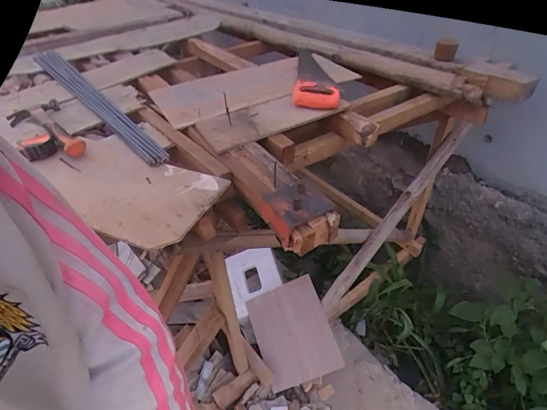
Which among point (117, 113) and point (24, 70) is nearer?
point (117, 113)

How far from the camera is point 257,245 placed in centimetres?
92.0

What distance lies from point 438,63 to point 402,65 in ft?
0.536

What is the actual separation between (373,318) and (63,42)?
1863mm

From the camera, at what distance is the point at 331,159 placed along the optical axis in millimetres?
1869

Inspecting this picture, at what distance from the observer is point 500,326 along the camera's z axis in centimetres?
127.6

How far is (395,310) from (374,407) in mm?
567

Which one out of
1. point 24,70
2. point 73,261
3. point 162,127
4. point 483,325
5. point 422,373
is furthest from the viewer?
point 422,373

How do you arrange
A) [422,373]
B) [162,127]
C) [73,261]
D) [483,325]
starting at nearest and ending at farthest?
[73,261]
[162,127]
[483,325]
[422,373]

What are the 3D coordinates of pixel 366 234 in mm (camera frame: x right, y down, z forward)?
(346, 110, 1275)

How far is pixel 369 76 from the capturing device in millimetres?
1085

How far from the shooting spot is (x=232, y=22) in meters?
1.674

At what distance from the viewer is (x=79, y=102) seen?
944 mm

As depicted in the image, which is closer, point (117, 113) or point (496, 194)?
point (117, 113)

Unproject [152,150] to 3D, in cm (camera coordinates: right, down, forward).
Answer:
(-25.2, -11.5, 71.5)

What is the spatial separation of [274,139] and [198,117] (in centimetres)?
22.3

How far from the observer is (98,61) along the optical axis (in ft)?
3.948

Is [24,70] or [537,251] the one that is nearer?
[24,70]

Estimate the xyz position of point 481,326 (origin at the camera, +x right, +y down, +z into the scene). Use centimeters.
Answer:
(81.4, 47.6, 134.4)

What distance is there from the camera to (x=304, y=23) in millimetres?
1507

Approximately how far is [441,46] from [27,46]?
142.8 cm

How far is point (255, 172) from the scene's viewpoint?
26.10 inches

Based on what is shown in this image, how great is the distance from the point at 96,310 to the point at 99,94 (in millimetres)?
875
